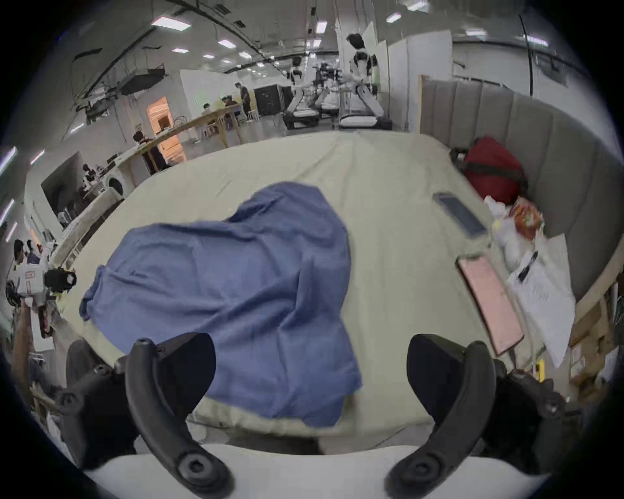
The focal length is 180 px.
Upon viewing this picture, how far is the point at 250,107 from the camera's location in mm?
5394

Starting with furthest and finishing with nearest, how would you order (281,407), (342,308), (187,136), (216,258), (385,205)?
(187,136)
(385,205)
(216,258)
(342,308)
(281,407)

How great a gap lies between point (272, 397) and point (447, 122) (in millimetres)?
1063

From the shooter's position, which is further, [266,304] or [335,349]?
[266,304]

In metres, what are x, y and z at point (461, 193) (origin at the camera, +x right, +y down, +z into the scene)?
(0.399, -0.151, 0.371)

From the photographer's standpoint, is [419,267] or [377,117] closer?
[419,267]

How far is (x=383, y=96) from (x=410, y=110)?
104.5 cm

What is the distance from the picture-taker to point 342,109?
11.371 feet

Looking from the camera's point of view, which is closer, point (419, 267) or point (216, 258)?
point (419, 267)

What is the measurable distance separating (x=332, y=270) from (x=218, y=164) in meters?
0.791

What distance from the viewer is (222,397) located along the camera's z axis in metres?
0.147

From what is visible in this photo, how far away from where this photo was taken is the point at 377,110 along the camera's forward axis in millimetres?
1857

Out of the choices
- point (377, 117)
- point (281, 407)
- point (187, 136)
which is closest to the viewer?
point (281, 407)

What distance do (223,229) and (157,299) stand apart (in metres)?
0.184

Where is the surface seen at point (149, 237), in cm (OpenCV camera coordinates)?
(-42.4, -3.0, 35.9)

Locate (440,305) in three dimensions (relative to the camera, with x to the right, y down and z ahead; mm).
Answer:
(169, 73, 199)

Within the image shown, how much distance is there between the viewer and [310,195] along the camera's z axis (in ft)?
1.251

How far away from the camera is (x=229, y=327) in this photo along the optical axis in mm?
207

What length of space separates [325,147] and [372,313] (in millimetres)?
662

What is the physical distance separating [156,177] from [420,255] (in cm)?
153.1

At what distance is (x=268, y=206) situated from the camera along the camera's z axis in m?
0.368

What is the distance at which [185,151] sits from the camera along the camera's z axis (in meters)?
4.504

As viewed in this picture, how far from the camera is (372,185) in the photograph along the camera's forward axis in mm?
414
